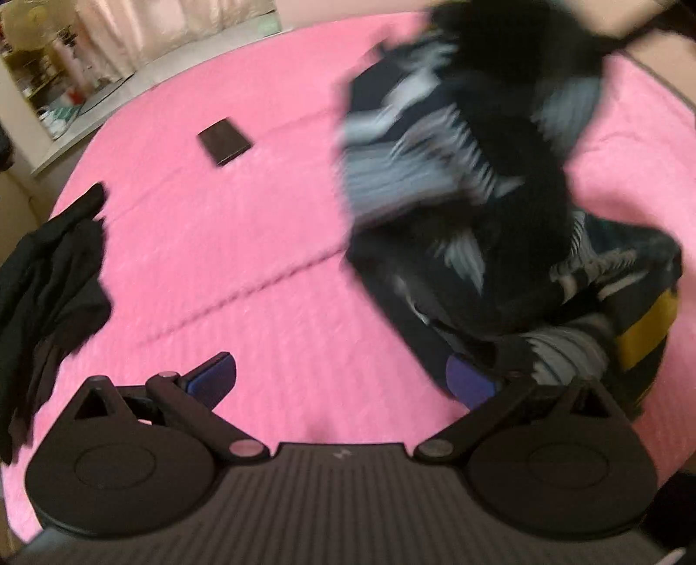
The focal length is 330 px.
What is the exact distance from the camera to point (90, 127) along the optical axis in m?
0.97

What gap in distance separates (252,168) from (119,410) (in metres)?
0.48

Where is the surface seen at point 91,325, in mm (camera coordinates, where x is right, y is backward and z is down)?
(-377, -370, 60)

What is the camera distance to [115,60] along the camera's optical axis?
1010 mm

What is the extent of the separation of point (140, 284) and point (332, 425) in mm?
342

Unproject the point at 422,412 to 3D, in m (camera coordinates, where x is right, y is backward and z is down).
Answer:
(0.067, -0.269, 0.113)

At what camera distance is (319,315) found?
340 mm

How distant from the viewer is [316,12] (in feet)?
2.94

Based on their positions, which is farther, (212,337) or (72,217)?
(72,217)

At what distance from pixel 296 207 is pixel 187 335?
0.22m

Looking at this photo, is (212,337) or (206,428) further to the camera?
(212,337)

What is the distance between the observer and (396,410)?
275mm

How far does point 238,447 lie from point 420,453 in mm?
39

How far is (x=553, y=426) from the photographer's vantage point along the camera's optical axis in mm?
61

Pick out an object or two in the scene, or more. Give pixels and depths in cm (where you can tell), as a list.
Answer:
- pink bed cover [261, 244]: 40.2 cm
- black garment [52, 296]
- dark flat box [225, 141]: 52.8 cm

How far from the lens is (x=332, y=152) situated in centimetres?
46.8

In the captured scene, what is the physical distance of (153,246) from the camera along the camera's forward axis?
0.44m

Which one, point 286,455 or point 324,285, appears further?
point 324,285
